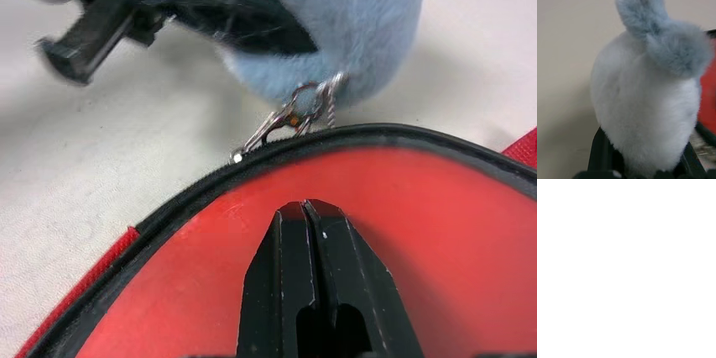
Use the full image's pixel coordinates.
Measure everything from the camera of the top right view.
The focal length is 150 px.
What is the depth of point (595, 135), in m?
0.074
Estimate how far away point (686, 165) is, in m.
0.060
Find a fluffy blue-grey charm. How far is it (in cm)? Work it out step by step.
Position in the image: (648, 98)
Edge pixels: (624, 158), (669, 17)
Size in the image = sqrt((669 - 624)^2 + (158 - 17)^2) = 148 px
True size: about 5.9 cm
Distance from the camera = focal length * true size / size in the image = 150 * 5.9 / 148 = 6.0 cm
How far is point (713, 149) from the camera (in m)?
0.112
